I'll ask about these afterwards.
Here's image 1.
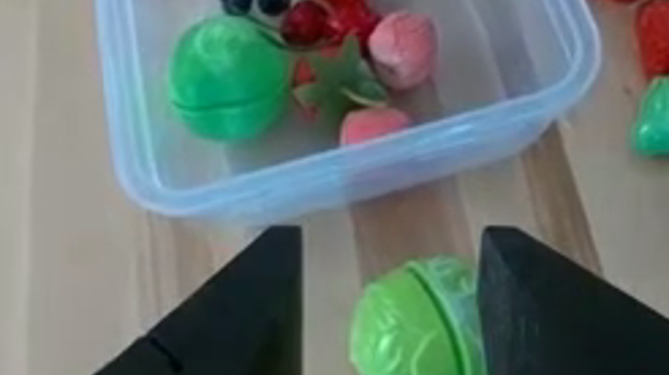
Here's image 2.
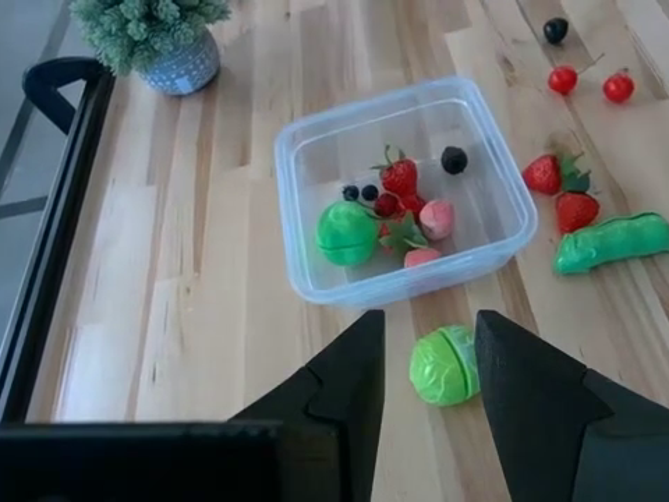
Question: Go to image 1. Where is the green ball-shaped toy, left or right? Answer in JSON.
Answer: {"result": "left"}

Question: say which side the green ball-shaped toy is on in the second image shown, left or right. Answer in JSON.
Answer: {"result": "right"}

